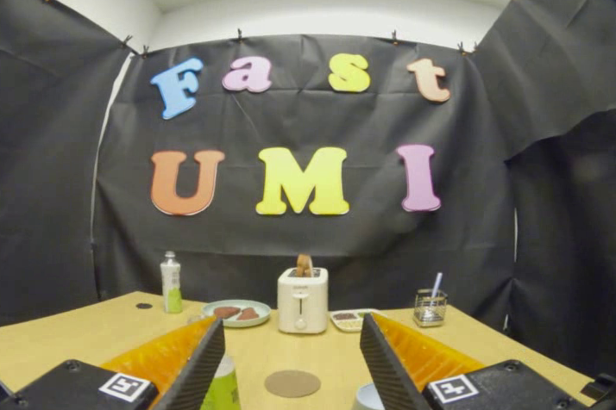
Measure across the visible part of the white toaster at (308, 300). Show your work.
Physical span ~ 11.9 cm
Edges: (278, 300), (327, 300)
Apparent span = 327 - 278 = 49 px
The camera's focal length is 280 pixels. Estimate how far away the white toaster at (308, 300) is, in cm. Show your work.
Distance = focal length * physical span / apparent span = 280 * 11.9 / 49 = 68.0 cm
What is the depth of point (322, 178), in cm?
100.4
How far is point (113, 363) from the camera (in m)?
0.071
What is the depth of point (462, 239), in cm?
93.5
